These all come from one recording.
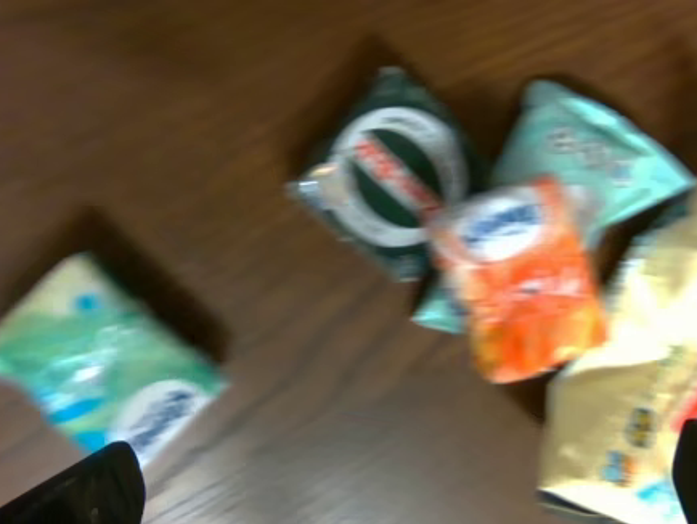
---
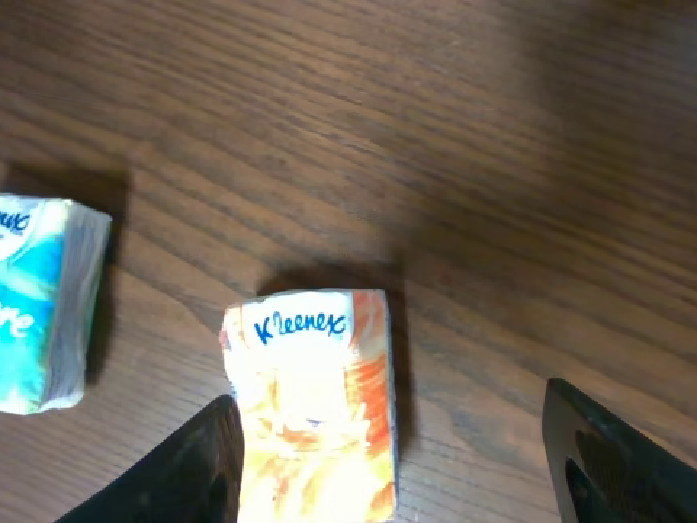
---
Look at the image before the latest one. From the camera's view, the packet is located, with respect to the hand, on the left.
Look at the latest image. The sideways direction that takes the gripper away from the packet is right.
